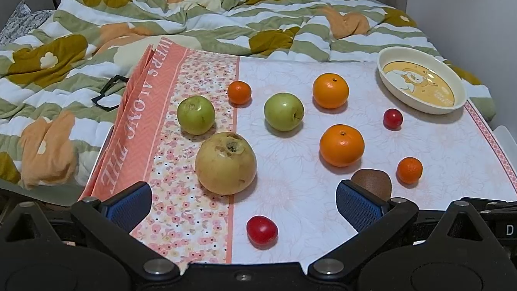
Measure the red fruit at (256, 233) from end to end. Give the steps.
Actual span: about 3.1 cm
Opposite edges: (248, 239), (273, 222)
Span in pixels = sqrt((273 - 248)^2 + (239 - 222)^2) = 30 px
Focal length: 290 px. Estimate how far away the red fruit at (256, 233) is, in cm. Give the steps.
Distance = focal length * actual span / span in pixels = 290 * 3.1 / 30 = 30.0 cm
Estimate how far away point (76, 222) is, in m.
0.08
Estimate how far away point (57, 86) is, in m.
0.79
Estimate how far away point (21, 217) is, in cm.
7.3
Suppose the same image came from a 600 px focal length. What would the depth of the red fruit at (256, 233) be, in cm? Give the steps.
Distance = focal length * actual span / span in pixels = 600 * 3.1 / 30 = 62.0 cm
